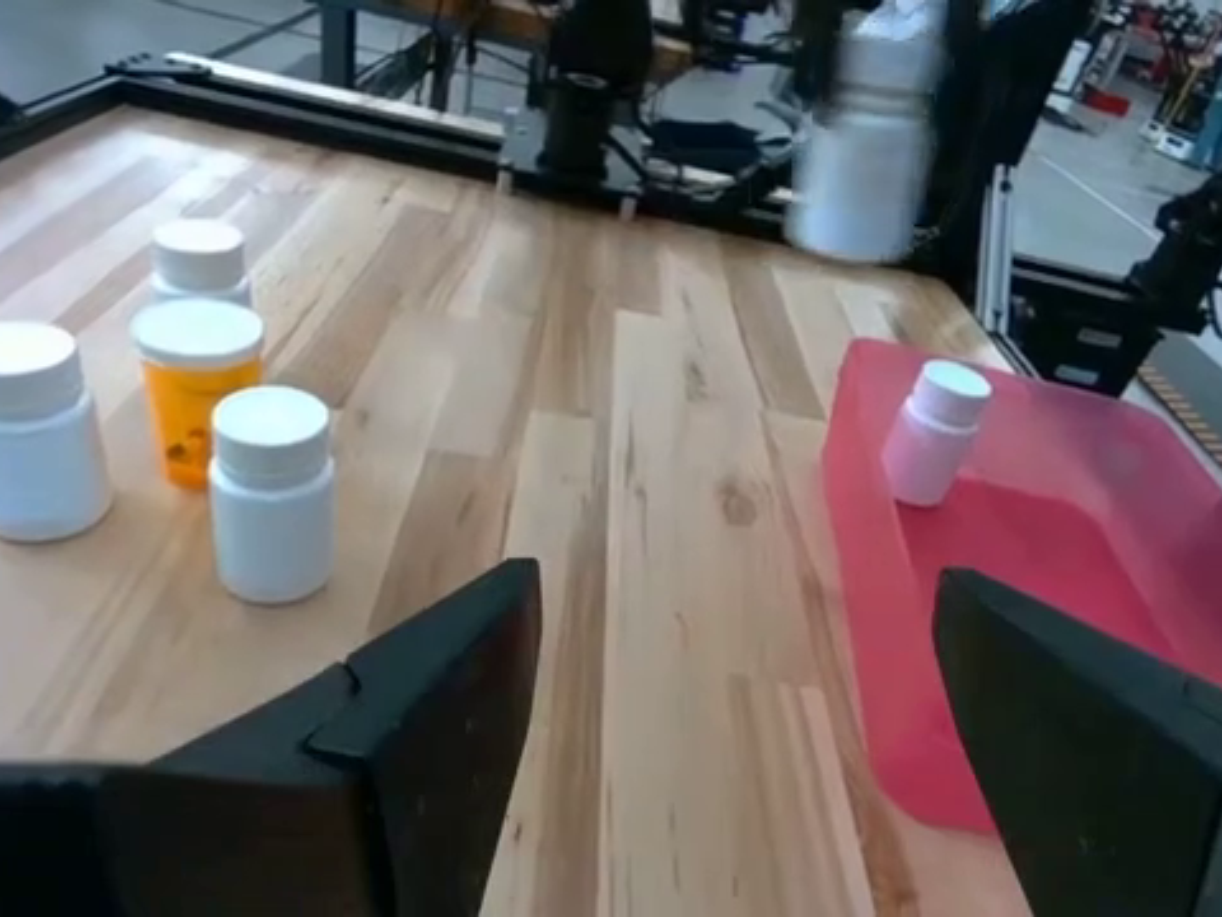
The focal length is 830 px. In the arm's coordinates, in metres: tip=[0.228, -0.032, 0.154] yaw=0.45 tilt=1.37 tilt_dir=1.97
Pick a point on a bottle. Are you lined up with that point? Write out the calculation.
Bottle: at (859, 141)
Spot straight below the gripper: below the picture
Offset right in the picture ≈ 0.046 m
Offset up in the picture ≈ 0.213 m
Picture right, in the arm's axes = (cos(yaw), sin(yaw)) = (cos(0.45), sin(0.45)) = (0.900, 0.435)
Picture up, in the arm's axes = (-sin(yaw), cos(yaw)) = (-0.435, 0.900)
Move = offset right × picture right + offset up × picture up = 0.046 × (0.900, 0.435) + 0.213 × (-0.435, 0.900) = (-0.051, 0.212) m
Target = tip + move = (0.228, -0.032) + (-0.051, 0.212) = (0.177, 0.180) m
Distance to move = √((-0.051)² + 0.212²) = 0.218 m
Lined up (within 0.02 m)? 0.218 ≥ 0.02, so no
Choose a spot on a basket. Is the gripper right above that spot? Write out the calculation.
Basket: at (1052, 561)
Spot straight below the gripper: below the picture
Offset right in the picture ≈ 0.229 m
Offset up in the picture ≈ 0.263 m
Picture right, in the arm's axes = (cos(yaw), sin(yaw)) = (cos(0.45), sin(0.45)) = (0.900, 0.435)
Picture up, in the arm's axes = (-sin(yaw), cos(yaw)) = (-0.435, 0.900)
Move = offset right × picture right + offset up × picture up = 0.229 × (0.900, 0.435) + 0.263 × (-0.435, 0.900) = (0.092, 0.336) m
Target = tip + move = (0.228, -0.032) + (0.092, 0.336) = (0.320, 0.304) m
Distance to move = √(0.092² + 0.336²) = 0.348 m
Lined up (within 0.02 m)? 0.348 ≥ 0.02, so no
